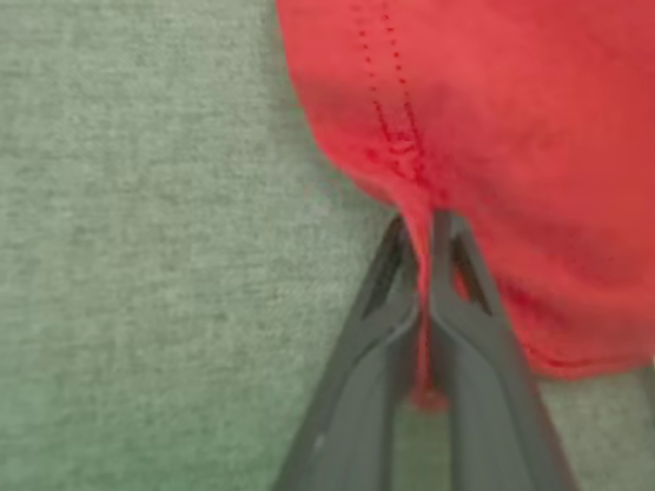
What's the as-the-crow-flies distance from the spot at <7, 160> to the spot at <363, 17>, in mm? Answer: 73
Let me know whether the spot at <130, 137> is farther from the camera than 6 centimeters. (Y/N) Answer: Y
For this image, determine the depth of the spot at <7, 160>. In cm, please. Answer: 10.8
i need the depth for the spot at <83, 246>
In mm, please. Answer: 102
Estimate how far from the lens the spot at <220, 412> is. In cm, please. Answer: 9.1
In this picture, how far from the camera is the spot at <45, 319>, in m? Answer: 0.096
